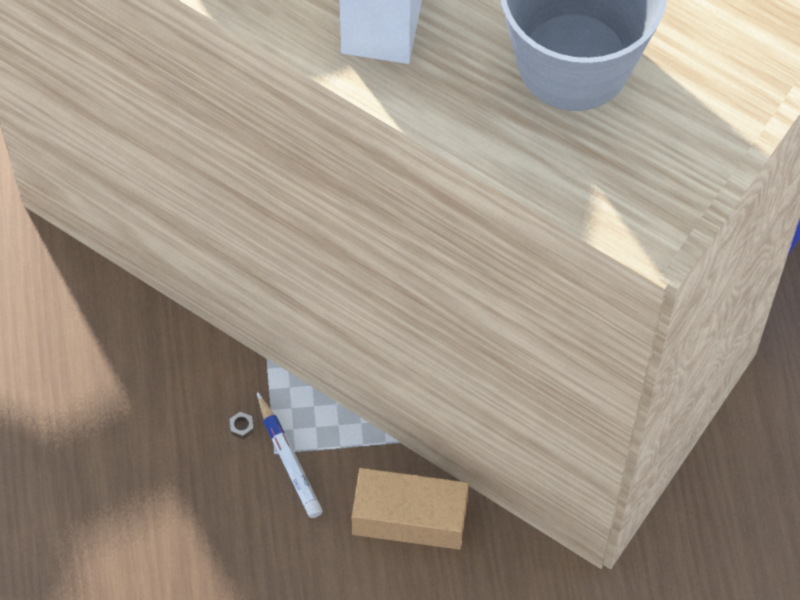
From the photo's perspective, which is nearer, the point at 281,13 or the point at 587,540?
the point at 281,13

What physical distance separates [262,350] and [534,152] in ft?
1.609

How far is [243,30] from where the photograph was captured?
1.482m

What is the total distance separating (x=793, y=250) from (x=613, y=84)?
0.543m

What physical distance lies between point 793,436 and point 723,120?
0.475m

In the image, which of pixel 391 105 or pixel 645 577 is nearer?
pixel 391 105

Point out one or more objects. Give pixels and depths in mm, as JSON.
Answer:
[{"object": "cup", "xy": [583, 39], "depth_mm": 1476}, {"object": "nut", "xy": [241, 418], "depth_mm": 1877}]

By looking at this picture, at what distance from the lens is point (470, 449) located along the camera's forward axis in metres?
1.798

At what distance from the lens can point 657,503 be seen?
6.088 ft

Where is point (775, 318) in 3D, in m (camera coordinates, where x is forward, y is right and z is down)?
(1.917, 0.276, 0.014)

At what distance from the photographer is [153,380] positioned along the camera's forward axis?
6.214 ft

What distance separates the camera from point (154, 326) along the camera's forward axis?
6.273 ft

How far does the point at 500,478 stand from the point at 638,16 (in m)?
0.464

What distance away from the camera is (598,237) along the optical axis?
1.428 meters

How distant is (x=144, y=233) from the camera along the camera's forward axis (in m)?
1.842

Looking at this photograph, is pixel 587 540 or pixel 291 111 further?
pixel 587 540

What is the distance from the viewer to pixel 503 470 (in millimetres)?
1793

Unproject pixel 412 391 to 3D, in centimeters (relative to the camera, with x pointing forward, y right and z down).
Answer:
(177.5, 0.9, 6.2)
